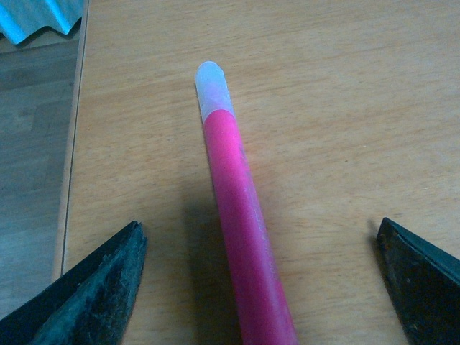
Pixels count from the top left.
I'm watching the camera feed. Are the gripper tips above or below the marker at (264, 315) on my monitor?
above

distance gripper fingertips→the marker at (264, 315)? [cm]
roughly 2.9 centimeters

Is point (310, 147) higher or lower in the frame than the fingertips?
higher

